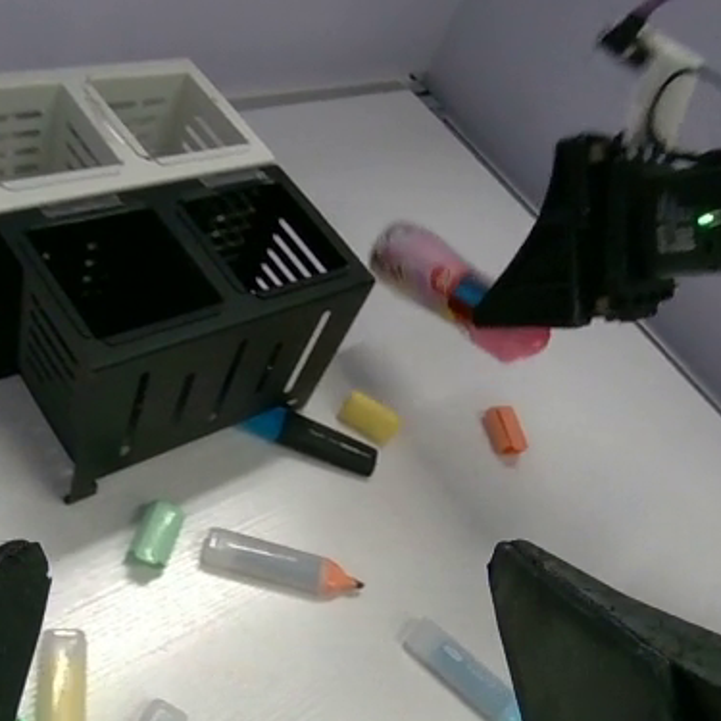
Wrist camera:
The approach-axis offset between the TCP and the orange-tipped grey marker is 0.168 m.
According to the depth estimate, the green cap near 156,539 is 0.437 m from the camera.
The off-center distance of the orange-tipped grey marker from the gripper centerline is 0.035 m to the left.
